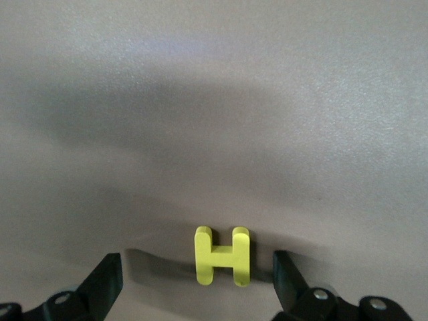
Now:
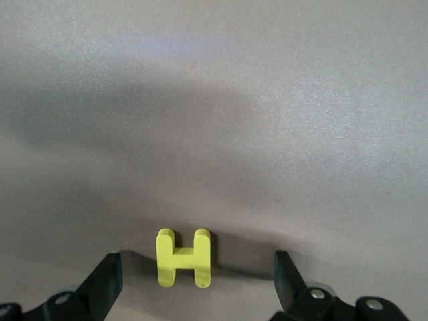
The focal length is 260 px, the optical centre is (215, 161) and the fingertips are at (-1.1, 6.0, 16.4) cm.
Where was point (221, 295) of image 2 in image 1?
[259, 294]
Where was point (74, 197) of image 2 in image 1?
[112, 195]
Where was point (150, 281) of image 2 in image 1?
[187, 278]
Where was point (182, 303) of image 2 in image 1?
[220, 301]
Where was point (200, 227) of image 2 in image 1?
[238, 224]
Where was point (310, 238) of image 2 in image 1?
[355, 237]
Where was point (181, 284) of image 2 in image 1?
[219, 282]
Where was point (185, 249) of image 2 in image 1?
[223, 247]
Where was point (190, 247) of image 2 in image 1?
[229, 245]
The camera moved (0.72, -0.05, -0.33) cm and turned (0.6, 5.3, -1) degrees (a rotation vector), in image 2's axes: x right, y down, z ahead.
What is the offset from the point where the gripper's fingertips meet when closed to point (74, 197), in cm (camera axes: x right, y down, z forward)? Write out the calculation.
Match in image 1: (112, 195)
Lens distortion: small
With the camera's turn undone = (112, 195) rotated by (-0.6, -5.3, 1) degrees = (82, 197)
Parallax in x = 82 - 74 = 8 px, too small to triangulate
Estimated depth ≈ 14.4 cm
Right of the camera = (x - centre x) * depth / focal length = (74 - 215) * 14.4 / 260 = -7.8 cm
Down from the camera = (y - centre y) * depth / focal length = (197 - 161) * 14.4 / 260 = 2.0 cm
Offset = (right, down, depth) - fingertips = (-7.8, 2.0, 14.4) - (-1.1, 6.0, 16.4) = (-6.7, -4.0, -2.0) cm
If I closed now, would that point be between the fingertips? no
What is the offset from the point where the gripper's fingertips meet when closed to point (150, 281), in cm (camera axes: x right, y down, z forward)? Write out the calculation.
Match in image 1: (187, 278)
Lens distortion: small, but the shift is too small to rely on once the turn is undone
Estimated depth ≈ 15.2 cm
Right of the camera = (x - centre x) * depth / focal length = (150 - 215) * 15.2 / 260 = -3.8 cm
Down from the camera = (y - centre y) * depth / focal length = (281 - 161) * 15.2 / 260 = 7.0 cm
Offset = (right, down, depth) - fingertips = (-3.8, 7.0, 15.2) - (-1.1, 6.0, 16.4) = (-2.7, 1.0, -1.2) cm
If I closed now, would that point be between the fingertips? maybe
